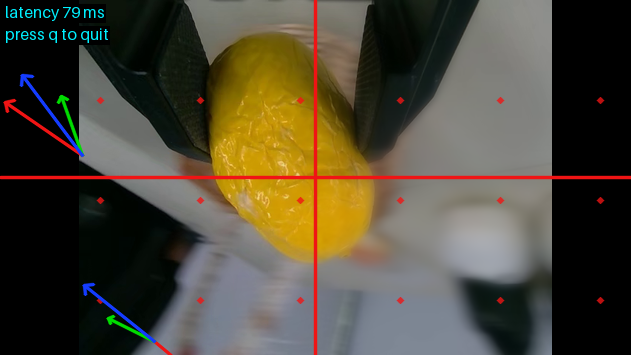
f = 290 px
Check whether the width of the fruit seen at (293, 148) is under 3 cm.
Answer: No.
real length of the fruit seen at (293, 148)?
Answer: 6.8 cm.
